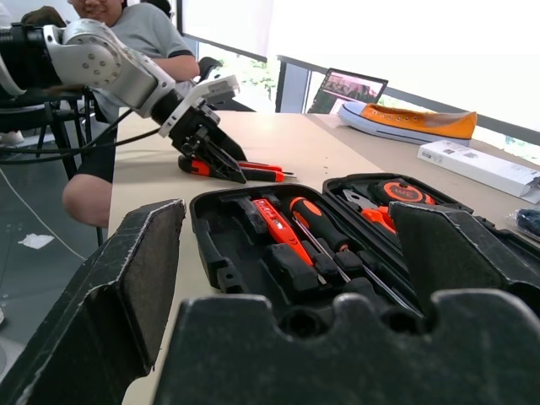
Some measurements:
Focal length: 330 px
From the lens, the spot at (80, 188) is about 94 cm away.
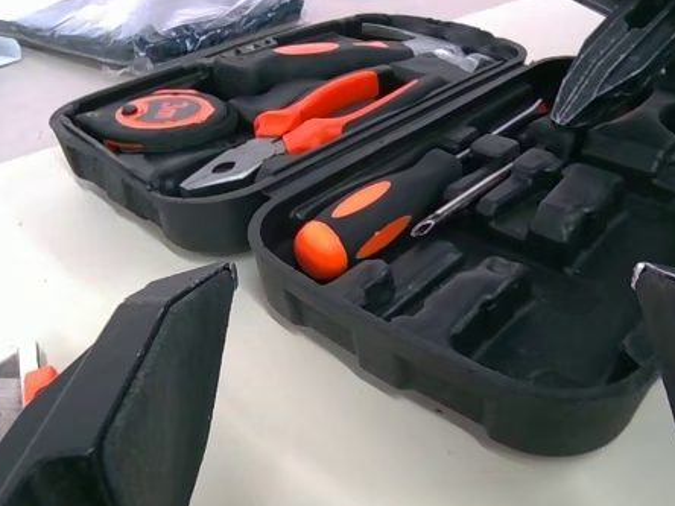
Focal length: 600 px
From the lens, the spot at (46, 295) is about 22 cm away.
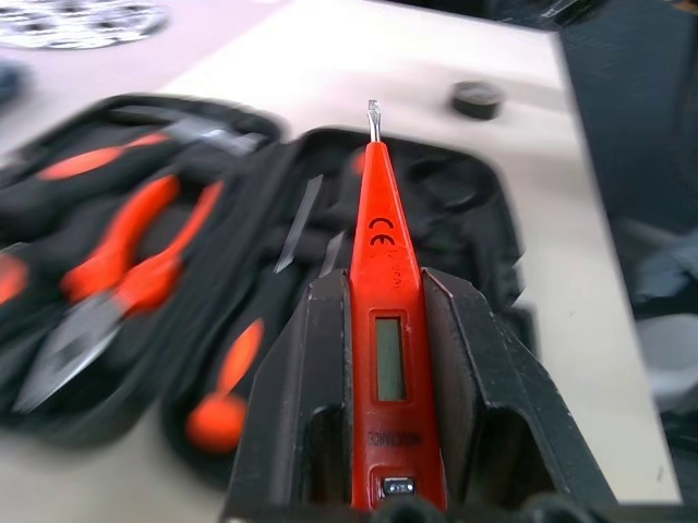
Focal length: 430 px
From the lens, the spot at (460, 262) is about 23 cm away.
